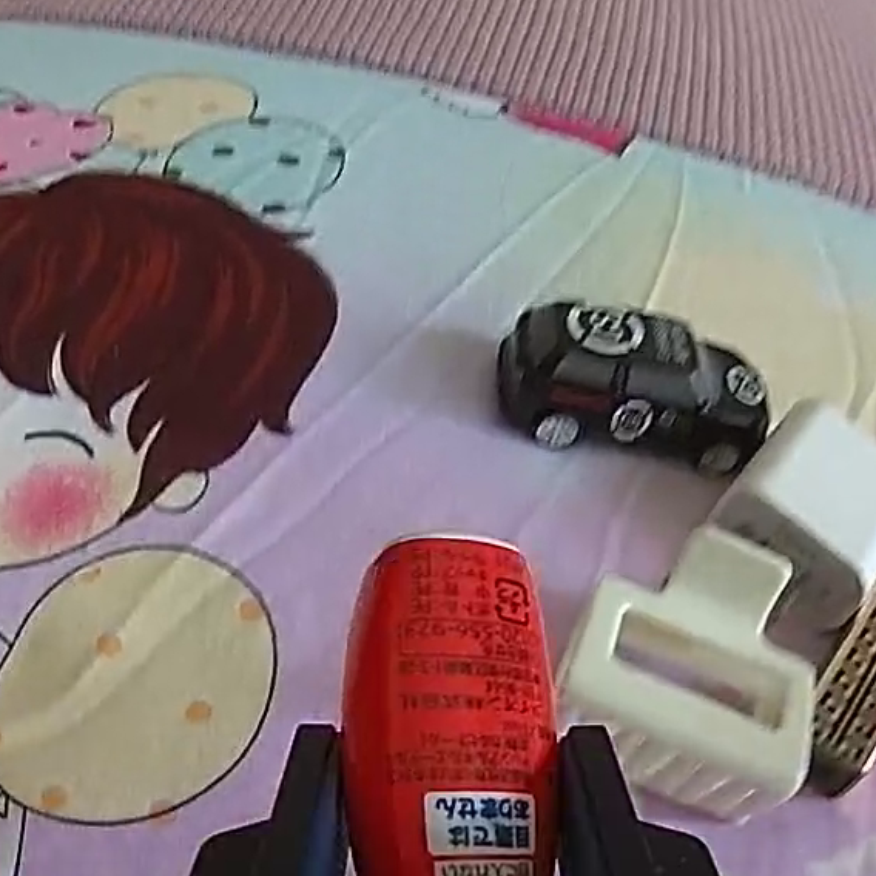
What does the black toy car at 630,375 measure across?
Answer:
Maybe 3 centimetres.
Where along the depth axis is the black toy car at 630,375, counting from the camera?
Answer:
It's about 22 centimetres away.
